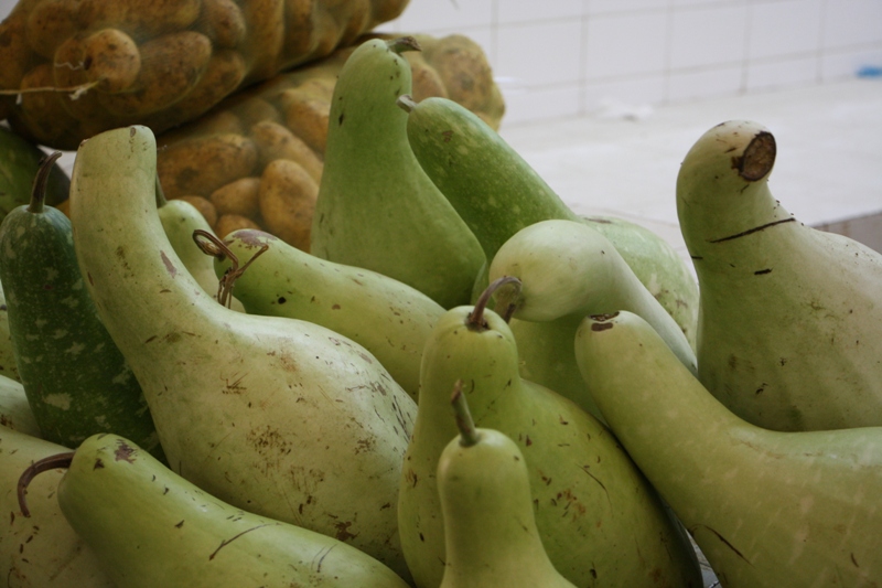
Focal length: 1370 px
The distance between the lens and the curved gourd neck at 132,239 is 834 mm.
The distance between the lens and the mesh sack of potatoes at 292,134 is 1443 mm.
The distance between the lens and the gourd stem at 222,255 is 939 mm.
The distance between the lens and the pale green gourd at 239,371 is 824 mm.
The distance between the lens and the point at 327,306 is 952 mm.
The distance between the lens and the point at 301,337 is 857 mm.
